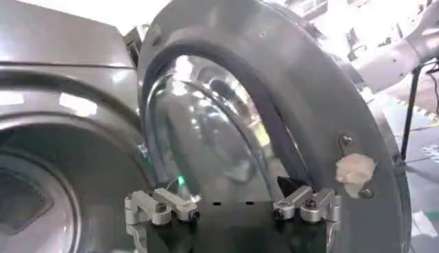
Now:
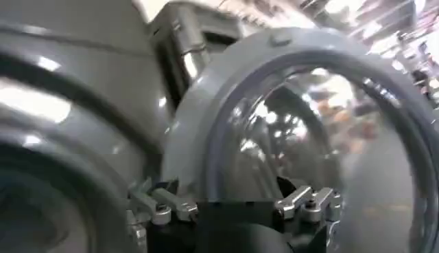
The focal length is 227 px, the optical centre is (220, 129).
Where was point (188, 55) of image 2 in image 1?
hidden
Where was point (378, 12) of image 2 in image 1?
out of view
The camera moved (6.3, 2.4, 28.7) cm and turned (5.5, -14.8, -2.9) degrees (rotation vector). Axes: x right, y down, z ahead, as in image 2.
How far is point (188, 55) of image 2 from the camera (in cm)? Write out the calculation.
Match in image 1: hidden, so can't triangulate
Depth by eye ≈ 49.4 cm
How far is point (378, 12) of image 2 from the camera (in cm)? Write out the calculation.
Match in image 1: out of view, so can't triangulate
Depth by eye ≈ 608.1 cm
